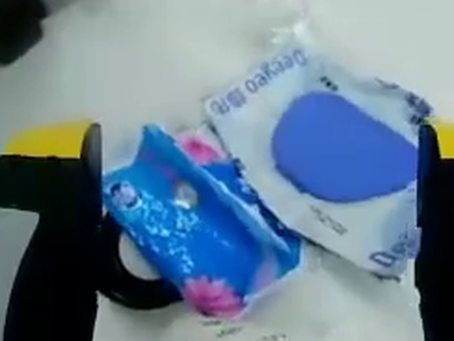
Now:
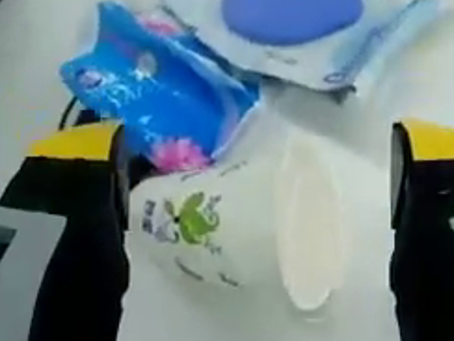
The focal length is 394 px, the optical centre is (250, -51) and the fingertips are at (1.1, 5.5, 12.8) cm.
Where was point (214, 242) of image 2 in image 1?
out of view
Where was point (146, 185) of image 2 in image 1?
[179, 329]
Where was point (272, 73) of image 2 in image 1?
[318, 240]
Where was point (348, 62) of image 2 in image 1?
[398, 243]
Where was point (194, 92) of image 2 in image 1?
[234, 235]
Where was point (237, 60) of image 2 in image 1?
[282, 214]
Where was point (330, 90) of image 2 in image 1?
[375, 271]
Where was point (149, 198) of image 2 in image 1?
out of view
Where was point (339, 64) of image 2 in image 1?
[388, 242]
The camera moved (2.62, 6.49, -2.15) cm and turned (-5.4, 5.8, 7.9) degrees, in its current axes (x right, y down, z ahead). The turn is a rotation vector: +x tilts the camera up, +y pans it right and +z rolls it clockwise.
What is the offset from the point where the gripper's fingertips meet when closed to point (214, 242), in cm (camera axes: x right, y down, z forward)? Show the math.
Same point in image 1: out of view, so can't triangulate
Estimated depth ≈ 11.5 cm
Right of the camera ≈ -1.3 cm
Down from the camera ≈ 10.8 cm
From the fingertips = (right, down, depth) - fingertips = (-1.3, 10.8, 11.5) - (1.1, 5.5, 12.8) = (-2.4, 5.3, -1.3) cm
Is that point where the fingertips would close? no
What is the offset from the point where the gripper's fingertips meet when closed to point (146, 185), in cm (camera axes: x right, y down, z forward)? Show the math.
Same point in image 1: (179, 329)
Lens distortion: too large to triangulate
Estimated depth ≈ 15.5 cm
Right of the camera ≈ -4.9 cm
Down from the camera ≈ 11.0 cm
From the fingertips = (right, down, depth) - fingertips = (-4.9, 11.0, 15.5) - (1.1, 5.5, 12.8) = (-6.0, 5.5, 2.7) cm
Is that point where the fingertips would close? no
